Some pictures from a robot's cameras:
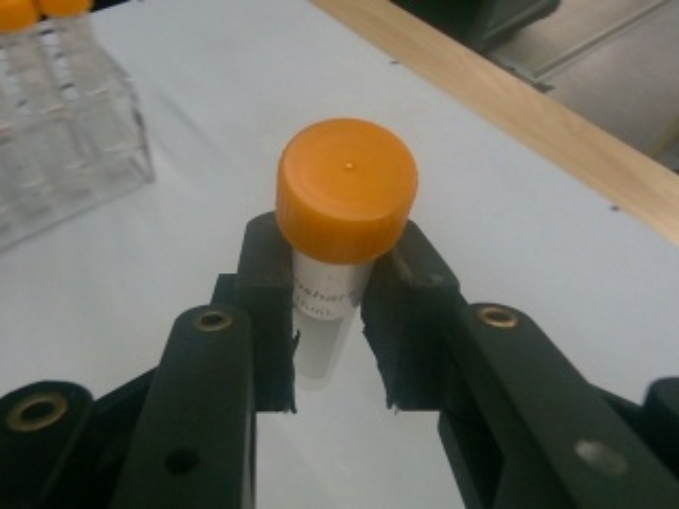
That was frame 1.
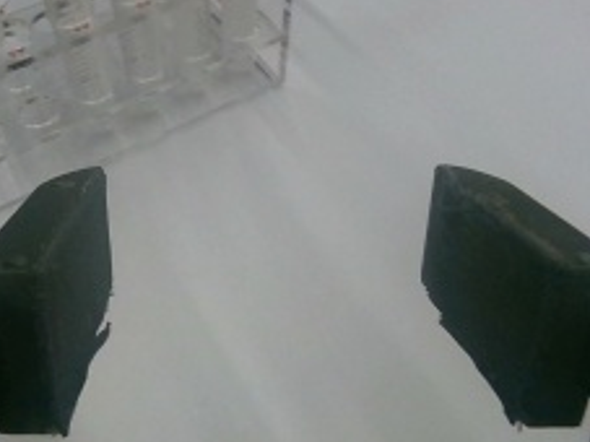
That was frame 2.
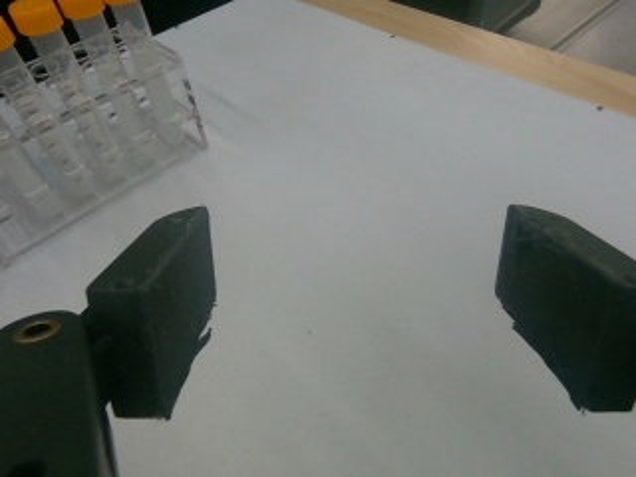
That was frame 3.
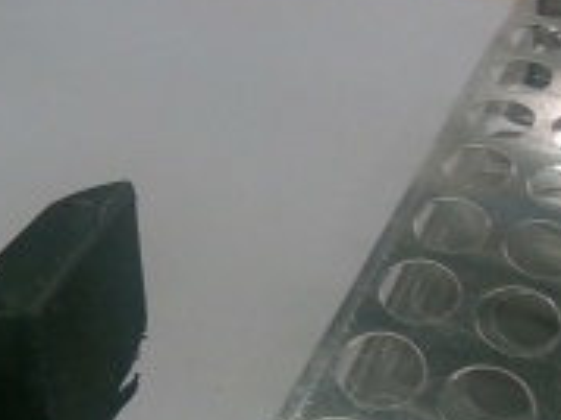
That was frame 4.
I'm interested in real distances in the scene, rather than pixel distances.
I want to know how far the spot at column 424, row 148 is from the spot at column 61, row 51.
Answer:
220 mm.
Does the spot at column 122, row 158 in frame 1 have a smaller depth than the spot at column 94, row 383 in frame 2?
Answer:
Nope.
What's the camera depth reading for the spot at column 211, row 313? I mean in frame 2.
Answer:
209 mm.
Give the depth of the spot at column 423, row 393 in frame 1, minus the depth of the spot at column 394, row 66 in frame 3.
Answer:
-299 mm.
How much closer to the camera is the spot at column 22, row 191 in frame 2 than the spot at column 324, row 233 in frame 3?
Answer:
38 mm.
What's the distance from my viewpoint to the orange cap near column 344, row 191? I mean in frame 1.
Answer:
60 mm.
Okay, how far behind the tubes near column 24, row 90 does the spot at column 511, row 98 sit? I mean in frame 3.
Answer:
109 mm.
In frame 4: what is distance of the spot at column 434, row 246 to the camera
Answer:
171 mm.
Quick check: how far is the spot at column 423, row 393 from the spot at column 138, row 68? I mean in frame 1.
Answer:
349 mm.
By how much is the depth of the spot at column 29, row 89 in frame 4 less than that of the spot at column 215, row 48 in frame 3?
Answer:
57 mm.
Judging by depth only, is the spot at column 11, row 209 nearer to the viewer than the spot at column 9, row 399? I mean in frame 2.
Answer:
Nope.
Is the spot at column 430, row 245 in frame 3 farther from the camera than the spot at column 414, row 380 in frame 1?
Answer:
Yep.
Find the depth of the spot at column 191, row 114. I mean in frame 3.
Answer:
302 mm.
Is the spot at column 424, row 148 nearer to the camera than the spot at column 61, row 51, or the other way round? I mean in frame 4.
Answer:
The spot at column 424, row 148.
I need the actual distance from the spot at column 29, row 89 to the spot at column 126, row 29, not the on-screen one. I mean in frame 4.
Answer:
68 mm.
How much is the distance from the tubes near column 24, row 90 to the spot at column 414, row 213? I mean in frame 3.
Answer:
230 mm.
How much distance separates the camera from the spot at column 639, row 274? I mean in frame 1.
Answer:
293 mm.
